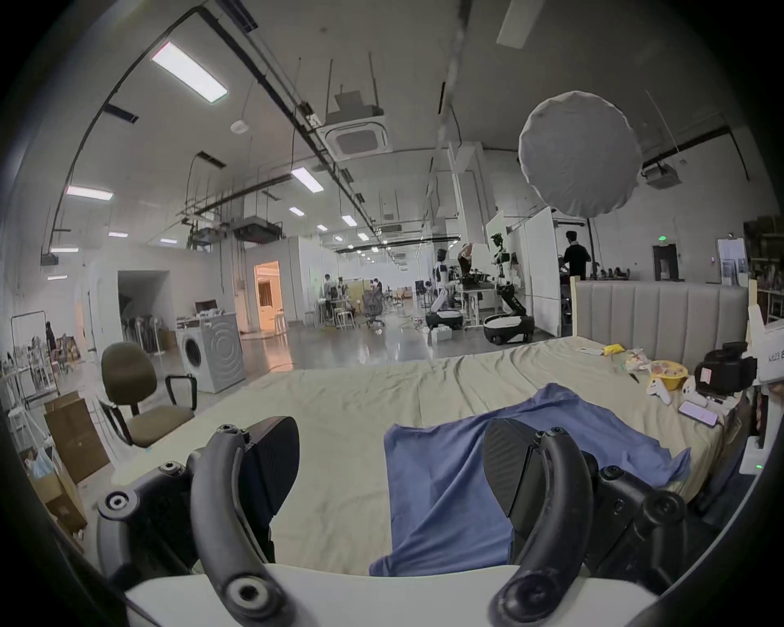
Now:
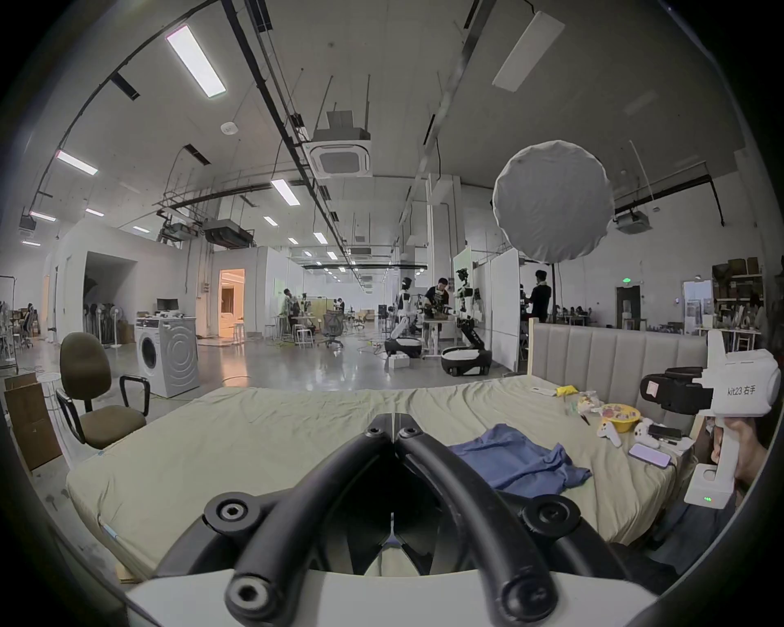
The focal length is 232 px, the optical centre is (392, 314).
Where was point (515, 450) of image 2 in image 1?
[570, 409]
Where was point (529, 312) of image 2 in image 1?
[568, 273]
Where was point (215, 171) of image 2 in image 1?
[233, 172]
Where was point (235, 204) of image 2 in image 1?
[258, 200]
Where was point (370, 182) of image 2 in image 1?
[391, 158]
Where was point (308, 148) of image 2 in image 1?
[323, 133]
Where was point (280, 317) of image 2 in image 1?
[319, 303]
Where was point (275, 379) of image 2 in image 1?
[320, 363]
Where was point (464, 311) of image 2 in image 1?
[503, 277]
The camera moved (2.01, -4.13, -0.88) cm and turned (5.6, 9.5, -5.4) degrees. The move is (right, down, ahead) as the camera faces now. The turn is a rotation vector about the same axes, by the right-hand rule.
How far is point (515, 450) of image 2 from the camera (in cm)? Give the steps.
In image 1: (570, 409)
Lens distortion: too large to triangulate
Depth: about 57.6 cm
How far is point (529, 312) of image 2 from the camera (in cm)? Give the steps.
In image 1: (568, 273)
Lens distortion: too large to triangulate
Depth: about 400.4 cm
